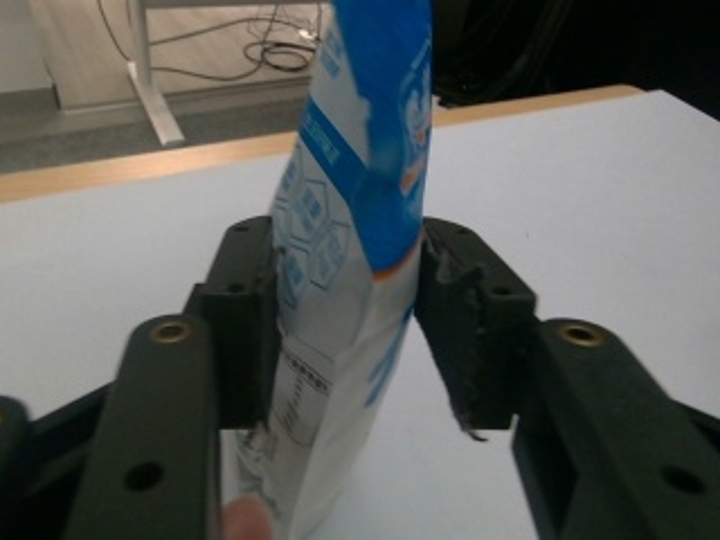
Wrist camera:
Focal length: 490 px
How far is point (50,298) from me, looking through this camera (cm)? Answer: Around 22.5 cm
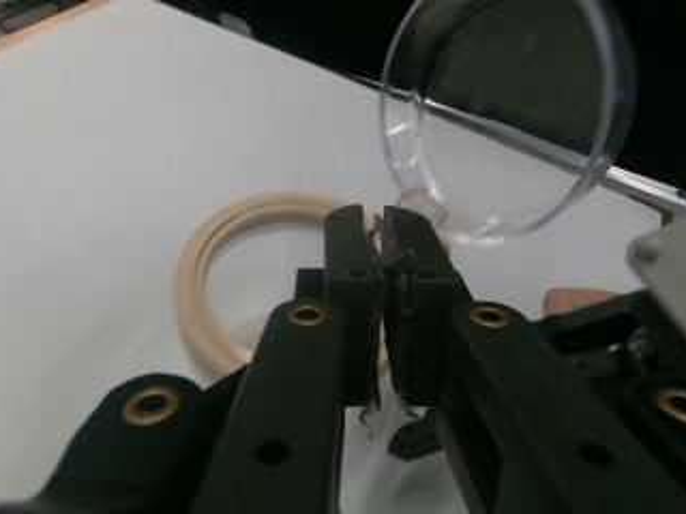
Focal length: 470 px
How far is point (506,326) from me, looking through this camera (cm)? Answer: Around 7.4 cm
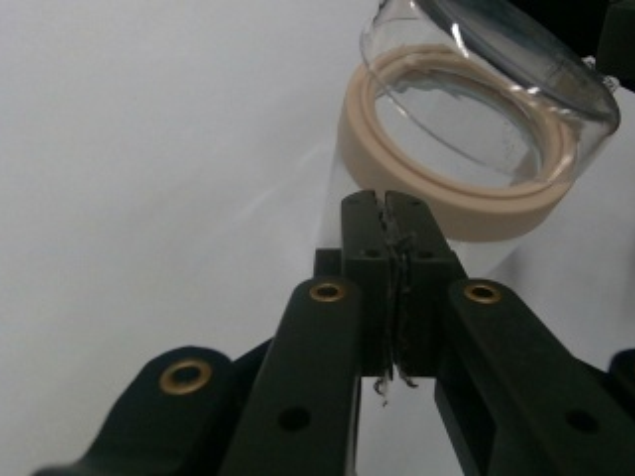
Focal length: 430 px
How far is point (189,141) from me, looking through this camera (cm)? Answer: Around 24.5 cm
